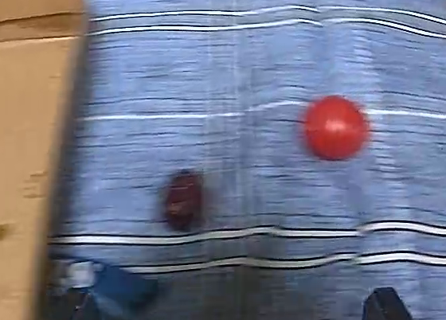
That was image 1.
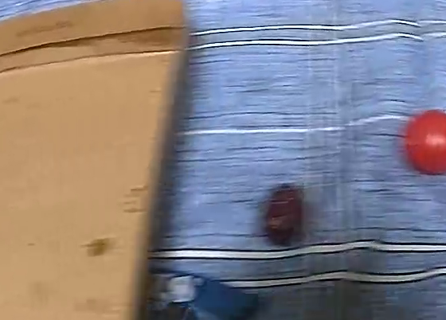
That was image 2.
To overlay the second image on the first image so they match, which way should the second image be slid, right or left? left
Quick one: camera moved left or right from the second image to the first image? right
